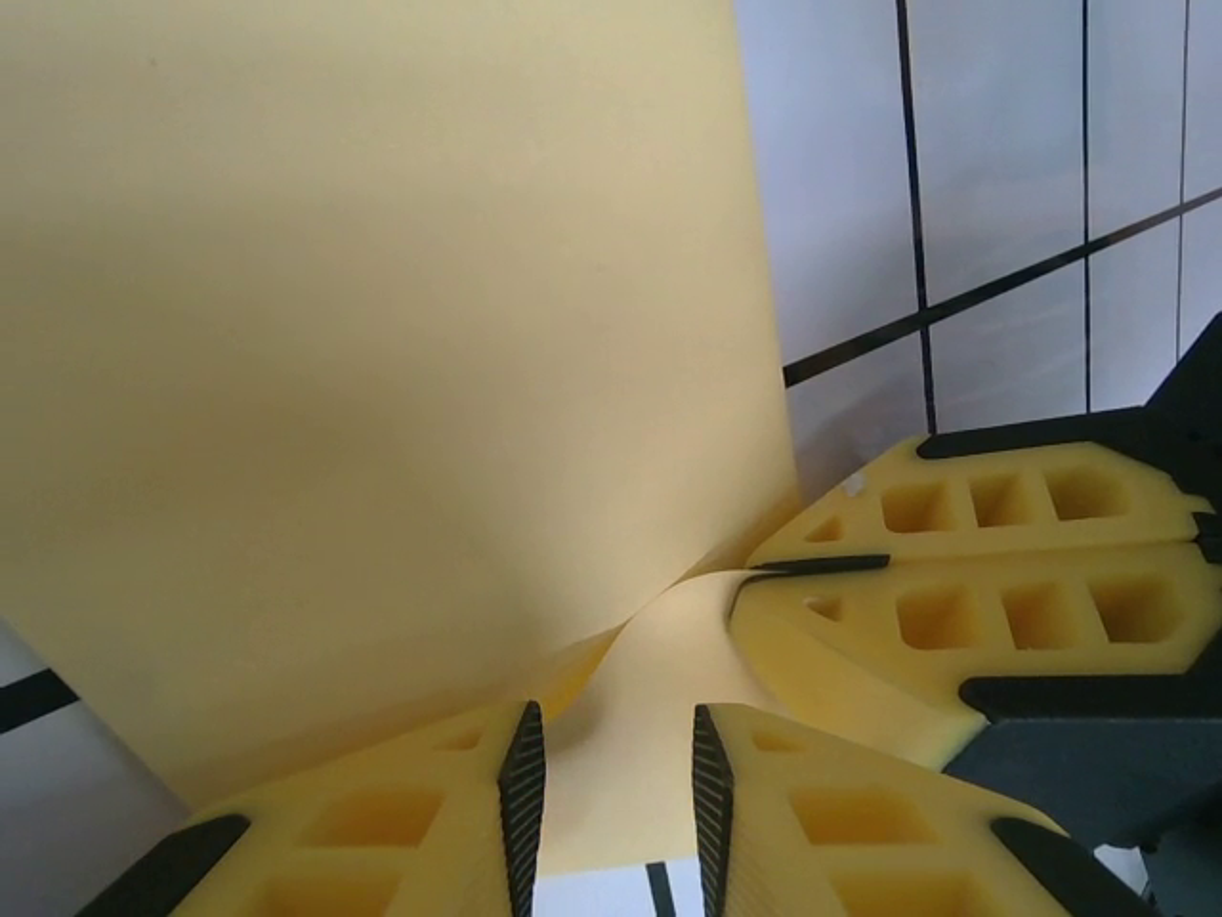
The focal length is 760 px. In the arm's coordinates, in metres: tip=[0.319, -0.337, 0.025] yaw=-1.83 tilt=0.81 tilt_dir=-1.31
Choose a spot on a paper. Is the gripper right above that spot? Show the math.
Paper: pixel (384, 344)
Going straight down, the gripper lands at: (544, 701)
Gap right in the picture ~ -0.023 m
Gap up in the picture ~ 0.048 m
Picture right, in the arm's axes = (cos(yaw), sin(yaw)) = (cos(-1.83), sin(-1.83)) = (-0.256, -0.967)
Picture up, in the arm's axes = (-sin(yaw), cos(yaw)) = (0.967, -0.256)
Move = gap right * picture right + gap up * picture up = -0.023 * (-0.256, -0.967) + 0.048 * (0.967, -0.256) = (0.052, 0.010) m
New position = tip + move = (0.319, -0.337) + (0.052, 0.010) = (0.371, -0.327) m
Distance to move = sqrt(0.052**2 + 0.010**2) = 0.053 m
Lined up (within 0.02 m)? 0.053 >= 0.02, so no
